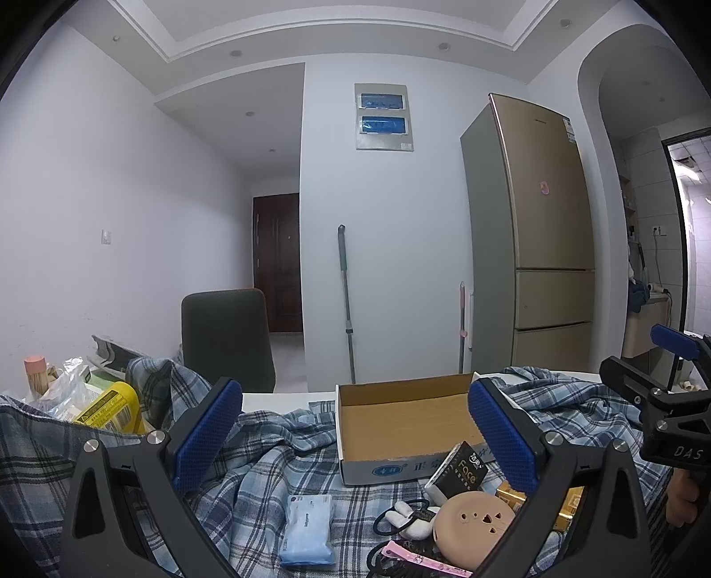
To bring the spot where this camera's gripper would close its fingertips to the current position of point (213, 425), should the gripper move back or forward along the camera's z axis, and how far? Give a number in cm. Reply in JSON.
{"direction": "back", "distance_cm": 4.7}

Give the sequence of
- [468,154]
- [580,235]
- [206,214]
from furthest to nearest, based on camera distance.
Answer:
1. [206,214]
2. [468,154]
3. [580,235]

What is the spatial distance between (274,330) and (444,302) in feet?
10.629

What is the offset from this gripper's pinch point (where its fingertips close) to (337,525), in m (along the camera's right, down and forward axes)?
(-0.016, 0.173, 0.058)

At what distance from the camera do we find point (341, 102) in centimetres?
134.0

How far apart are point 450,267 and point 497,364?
1.931 ft

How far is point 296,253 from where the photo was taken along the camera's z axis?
13.156 ft

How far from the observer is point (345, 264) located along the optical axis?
1427 mm

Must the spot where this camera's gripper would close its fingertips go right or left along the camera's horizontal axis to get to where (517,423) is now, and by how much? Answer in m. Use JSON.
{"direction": "right", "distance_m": 0.055}

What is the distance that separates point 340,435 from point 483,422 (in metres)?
0.227

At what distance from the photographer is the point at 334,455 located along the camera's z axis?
30.5 centimetres

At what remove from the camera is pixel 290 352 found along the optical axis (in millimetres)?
3286

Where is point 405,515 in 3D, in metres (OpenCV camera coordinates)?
(0.044, 0.188, 0.180)

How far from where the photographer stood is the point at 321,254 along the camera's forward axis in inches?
56.57

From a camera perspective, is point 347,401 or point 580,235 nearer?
point 347,401

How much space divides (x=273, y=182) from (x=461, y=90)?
3.310 metres

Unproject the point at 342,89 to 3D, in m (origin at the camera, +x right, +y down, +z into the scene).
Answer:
(-0.079, -1.309, 1.328)

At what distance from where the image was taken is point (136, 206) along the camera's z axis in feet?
4.656

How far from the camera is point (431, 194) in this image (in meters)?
1.408

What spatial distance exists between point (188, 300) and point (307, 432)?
78.4cm

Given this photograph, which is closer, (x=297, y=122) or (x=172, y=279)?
(x=172, y=279)

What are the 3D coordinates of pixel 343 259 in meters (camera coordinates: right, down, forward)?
(-0.060, -0.213, 1.422)

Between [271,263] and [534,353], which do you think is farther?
[271,263]

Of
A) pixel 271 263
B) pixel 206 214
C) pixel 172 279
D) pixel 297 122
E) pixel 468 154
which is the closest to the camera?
pixel 468 154

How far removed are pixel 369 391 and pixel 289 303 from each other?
3.808 metres

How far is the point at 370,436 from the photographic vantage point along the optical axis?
13.30 inches

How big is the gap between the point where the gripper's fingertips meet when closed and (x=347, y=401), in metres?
0.316
